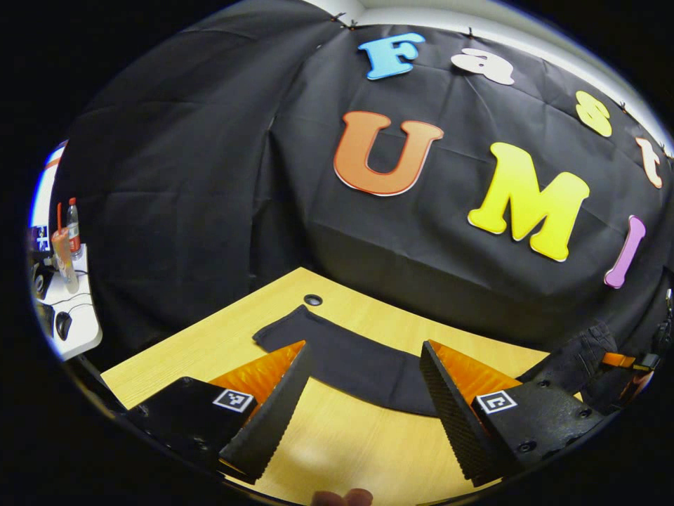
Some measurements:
Prompt: For my depth test, please say which of the surface at [444, 268] and the cuff seen at [275, 336] is the farther object.
1. the surface at [444, 268]
2. the cuff seen at [275, 336]
Response: 1

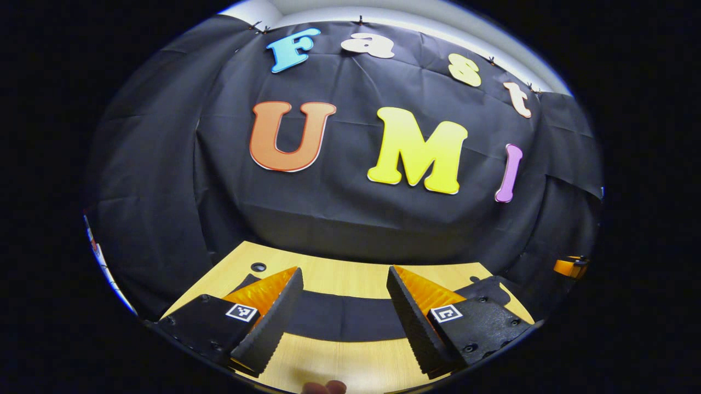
Prompt: For my depth test, please say which of the jeans seen at [340, 318] and the surface at [424, 312] is the farther object.
1. the jeans seen at [340, 318]
2. the surface at [424, 312]
Response: 1

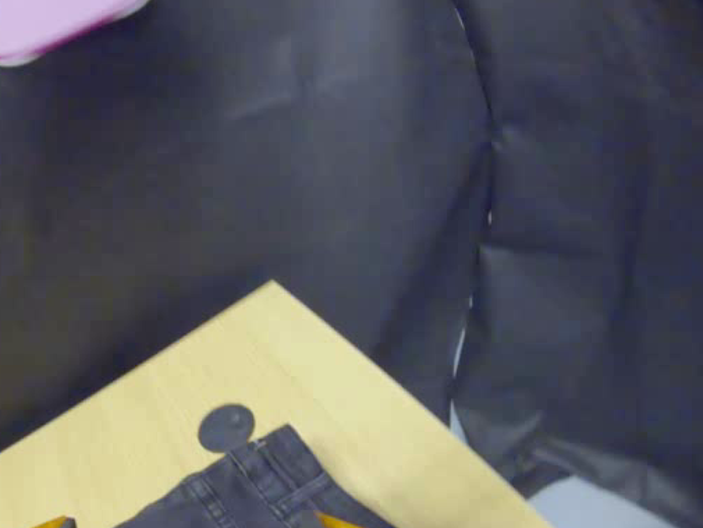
Prompt: For my depth test, please say which of the surface at [109, 270] and the surface at [64, 134] is the farther object.
1. the surface at [64, 134]
2. the surface at [109, 270]
Response: 2

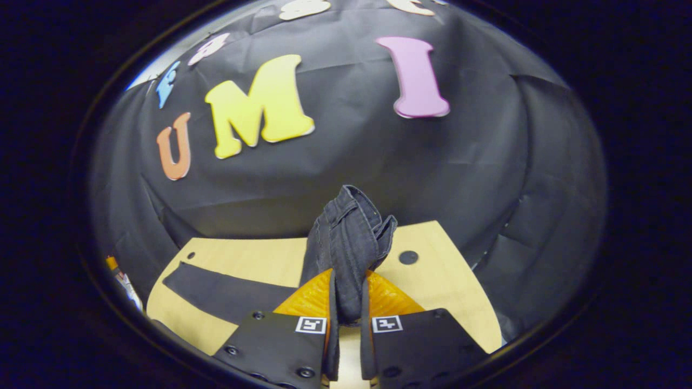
Prompt: For my depth test, please say which of the jeans seen at [348, 232] and the tabletop seen at [408, 257] is the farther object.
1. the tabletop
2. the jeans
Response: 1

